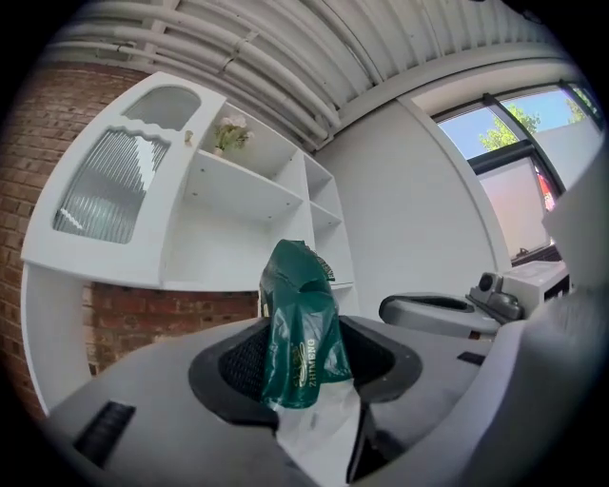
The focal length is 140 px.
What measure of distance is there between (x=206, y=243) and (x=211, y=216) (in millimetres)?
108

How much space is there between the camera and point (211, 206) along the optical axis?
49.7 centimetres

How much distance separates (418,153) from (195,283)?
1.361 m

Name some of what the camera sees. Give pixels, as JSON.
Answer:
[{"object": "pack", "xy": [299, 327]}]

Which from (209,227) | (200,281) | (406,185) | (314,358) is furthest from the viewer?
(406,185)

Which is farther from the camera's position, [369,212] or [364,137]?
[364,137]

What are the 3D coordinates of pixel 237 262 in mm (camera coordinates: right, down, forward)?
(-264, 77, 524)

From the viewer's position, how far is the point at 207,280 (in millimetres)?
427

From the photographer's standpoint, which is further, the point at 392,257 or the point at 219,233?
the point at 392,257

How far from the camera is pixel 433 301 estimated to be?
0.388 ft

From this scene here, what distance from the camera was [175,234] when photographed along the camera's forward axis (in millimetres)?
382

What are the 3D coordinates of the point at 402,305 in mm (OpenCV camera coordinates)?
(79, 52, 99)

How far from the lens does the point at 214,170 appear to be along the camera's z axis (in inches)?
13.73

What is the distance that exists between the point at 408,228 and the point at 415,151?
1.964 feet

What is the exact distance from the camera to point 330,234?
0.790m

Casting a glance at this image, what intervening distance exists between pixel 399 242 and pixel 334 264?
1.502 feet

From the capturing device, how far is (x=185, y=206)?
0.421m

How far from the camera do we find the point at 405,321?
0.093 metres
